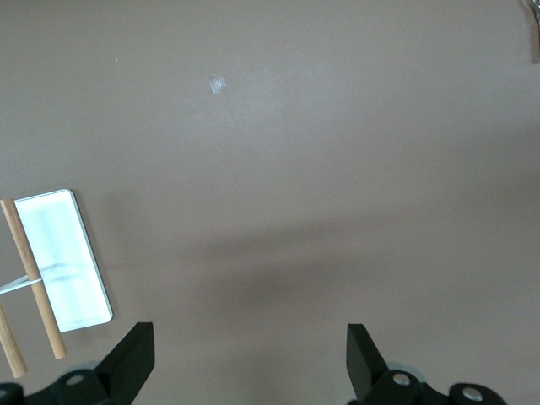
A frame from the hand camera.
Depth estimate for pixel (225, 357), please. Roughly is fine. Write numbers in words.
Fifty-nine centimetres.
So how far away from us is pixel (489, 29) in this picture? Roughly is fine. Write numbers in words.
Fifty-one centimetres.
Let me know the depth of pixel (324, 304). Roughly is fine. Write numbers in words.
Fifty-seven centimetres.
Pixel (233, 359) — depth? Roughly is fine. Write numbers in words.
Fifty-nine centimetres.
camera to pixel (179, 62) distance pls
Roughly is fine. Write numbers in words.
Fifty-one centimetres.
